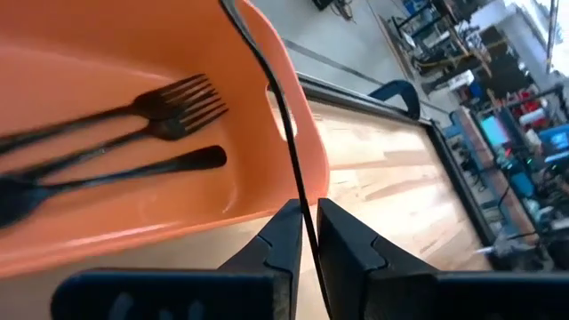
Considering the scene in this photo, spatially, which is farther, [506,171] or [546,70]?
[546,70]

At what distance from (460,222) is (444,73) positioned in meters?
4.771

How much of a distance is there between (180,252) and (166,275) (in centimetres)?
15.1

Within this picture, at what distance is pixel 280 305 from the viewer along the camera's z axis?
36mm

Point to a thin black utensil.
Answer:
(284, 116)

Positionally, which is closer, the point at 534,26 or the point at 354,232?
the point at 354,232

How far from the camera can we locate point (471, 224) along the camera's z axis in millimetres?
659

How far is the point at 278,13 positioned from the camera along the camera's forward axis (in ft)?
8.016

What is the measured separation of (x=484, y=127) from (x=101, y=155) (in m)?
2.121

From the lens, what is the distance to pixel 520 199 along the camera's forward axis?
1.509 meters

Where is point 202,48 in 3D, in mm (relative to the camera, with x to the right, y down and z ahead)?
(-60, -82, 206)

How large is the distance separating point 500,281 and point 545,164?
197.5 cm

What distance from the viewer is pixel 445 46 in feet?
14.985

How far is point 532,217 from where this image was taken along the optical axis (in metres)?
1.496

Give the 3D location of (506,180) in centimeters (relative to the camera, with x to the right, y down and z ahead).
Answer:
(115.1, 9.2, 149.1)

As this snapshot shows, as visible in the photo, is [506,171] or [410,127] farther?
[506,171]

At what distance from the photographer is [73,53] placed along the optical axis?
167 millimetres

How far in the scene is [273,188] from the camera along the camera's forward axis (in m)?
0.199
